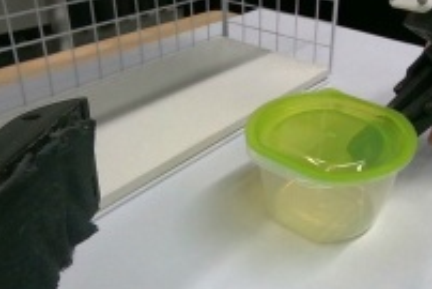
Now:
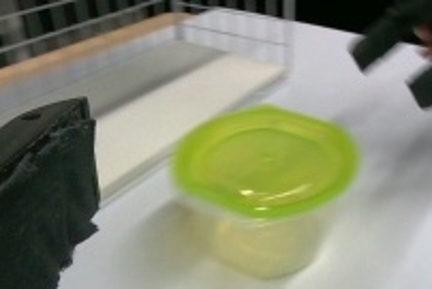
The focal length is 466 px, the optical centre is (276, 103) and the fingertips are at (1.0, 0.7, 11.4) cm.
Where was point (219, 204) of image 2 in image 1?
[290, 167]
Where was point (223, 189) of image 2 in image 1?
[293, 156]
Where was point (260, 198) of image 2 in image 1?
[327, 165]
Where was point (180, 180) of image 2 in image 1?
[254, 147]
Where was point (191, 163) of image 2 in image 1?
[263, 134]
